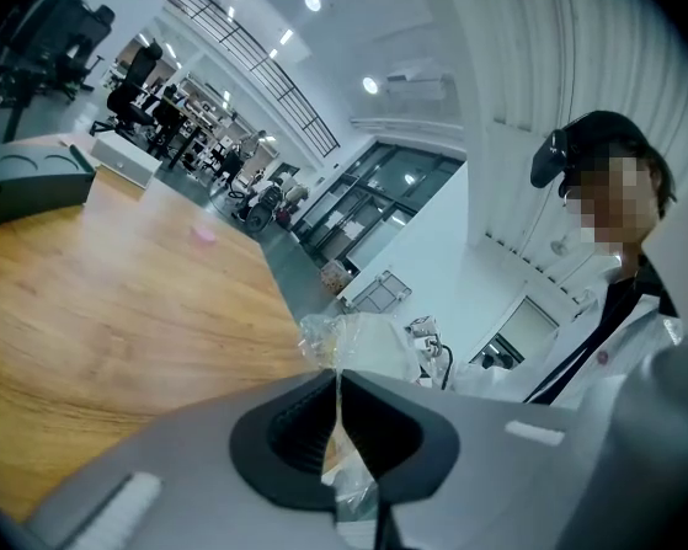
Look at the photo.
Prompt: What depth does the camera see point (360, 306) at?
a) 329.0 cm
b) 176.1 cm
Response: a

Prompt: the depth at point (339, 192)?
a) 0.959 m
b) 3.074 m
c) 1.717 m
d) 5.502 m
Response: d

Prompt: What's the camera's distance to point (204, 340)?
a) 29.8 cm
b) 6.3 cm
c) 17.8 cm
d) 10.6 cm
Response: a

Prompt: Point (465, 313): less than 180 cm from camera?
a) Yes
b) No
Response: b

